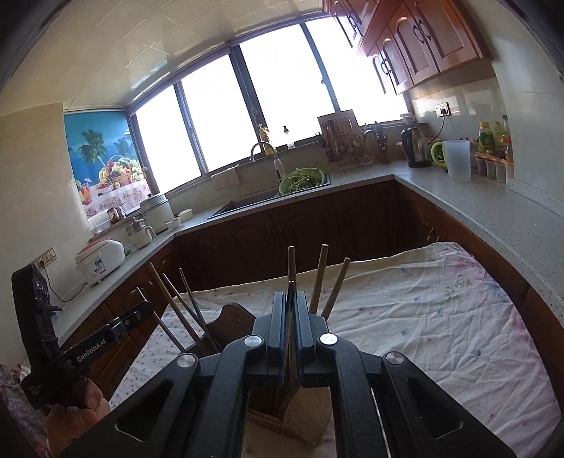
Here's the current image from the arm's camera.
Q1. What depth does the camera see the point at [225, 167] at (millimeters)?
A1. 1835 millimeters

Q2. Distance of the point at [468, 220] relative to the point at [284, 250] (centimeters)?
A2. 100.4 centimeters

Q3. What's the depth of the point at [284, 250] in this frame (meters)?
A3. 1.284 meters

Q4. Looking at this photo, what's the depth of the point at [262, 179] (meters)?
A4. 1.646 meters

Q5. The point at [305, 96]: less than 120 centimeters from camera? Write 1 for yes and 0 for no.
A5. 0

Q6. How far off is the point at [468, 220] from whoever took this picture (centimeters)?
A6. 40.0 centimeters

